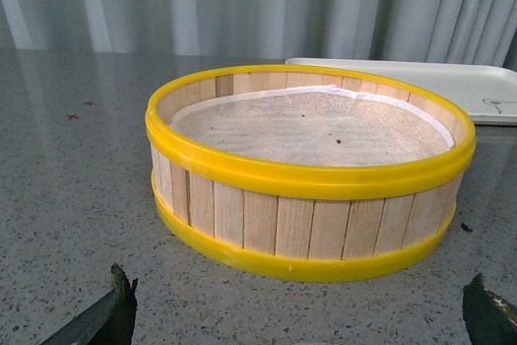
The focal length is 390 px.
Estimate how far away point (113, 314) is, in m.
0.09
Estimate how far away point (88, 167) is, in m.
0.32
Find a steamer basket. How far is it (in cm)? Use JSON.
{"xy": [288, 221], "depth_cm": 19.3}
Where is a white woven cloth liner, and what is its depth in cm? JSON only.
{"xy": [318, 125], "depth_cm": 33.9}
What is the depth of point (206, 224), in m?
0.22
